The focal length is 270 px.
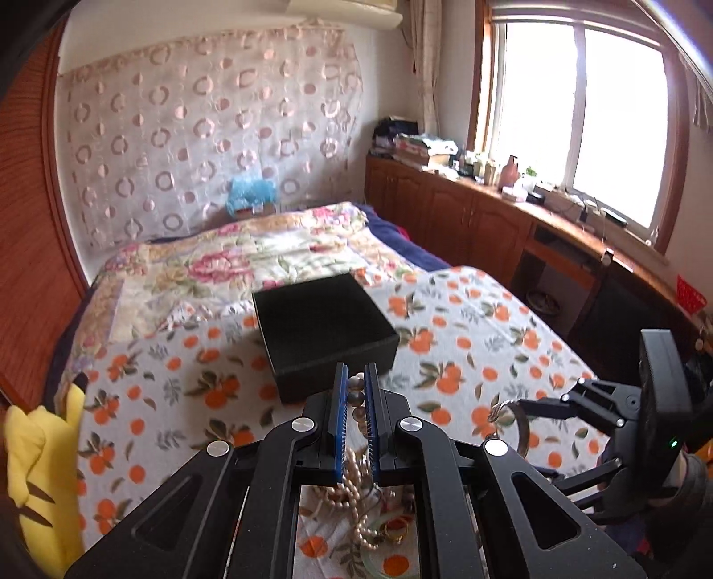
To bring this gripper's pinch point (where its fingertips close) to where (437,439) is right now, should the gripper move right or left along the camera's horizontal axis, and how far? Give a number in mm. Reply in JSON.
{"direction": "right", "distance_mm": 24}

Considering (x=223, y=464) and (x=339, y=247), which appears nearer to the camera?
(x=223, y=464)

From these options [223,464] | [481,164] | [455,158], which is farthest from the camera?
[455,158]

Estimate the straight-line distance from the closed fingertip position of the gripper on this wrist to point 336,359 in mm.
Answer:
113

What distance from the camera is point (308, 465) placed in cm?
6.5

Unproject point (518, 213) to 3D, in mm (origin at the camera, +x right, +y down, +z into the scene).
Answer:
(802, -443, 1133)

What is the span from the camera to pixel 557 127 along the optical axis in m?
1.084

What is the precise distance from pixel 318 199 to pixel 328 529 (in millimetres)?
2194

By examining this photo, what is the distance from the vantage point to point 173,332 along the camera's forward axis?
1.037 ft

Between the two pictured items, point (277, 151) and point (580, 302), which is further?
point (277, 151)

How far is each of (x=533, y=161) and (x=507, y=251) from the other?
0.775 metres

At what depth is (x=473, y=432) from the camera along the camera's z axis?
9.48 inches

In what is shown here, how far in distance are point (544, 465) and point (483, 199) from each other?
1.406 m

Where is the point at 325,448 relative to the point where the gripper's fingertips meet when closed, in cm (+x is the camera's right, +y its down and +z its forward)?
(-0.9, 0.7, -5.9)

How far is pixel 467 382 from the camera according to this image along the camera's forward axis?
0.954 feet

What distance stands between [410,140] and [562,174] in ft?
3.411

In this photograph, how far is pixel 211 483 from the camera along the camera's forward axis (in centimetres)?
5.1

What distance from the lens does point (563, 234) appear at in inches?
37.39

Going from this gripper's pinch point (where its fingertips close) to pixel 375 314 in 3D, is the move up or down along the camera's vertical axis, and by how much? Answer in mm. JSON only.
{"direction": "up", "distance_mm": 22}

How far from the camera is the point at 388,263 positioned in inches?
41.61

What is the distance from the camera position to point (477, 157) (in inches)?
60.66

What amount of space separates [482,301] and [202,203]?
1959 mm

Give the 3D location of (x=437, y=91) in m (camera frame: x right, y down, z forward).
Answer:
(0.639, -1.655, 1.605)

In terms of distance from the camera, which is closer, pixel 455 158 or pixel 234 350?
pixel 234 350

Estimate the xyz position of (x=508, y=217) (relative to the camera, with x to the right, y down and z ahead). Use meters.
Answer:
(0.773, -0.438, 1.193)

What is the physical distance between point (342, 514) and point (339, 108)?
7.412 feet

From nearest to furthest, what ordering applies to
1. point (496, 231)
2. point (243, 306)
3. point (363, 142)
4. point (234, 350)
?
point (234, 350), point (243, 306), point (496, 231), point (363, 142)
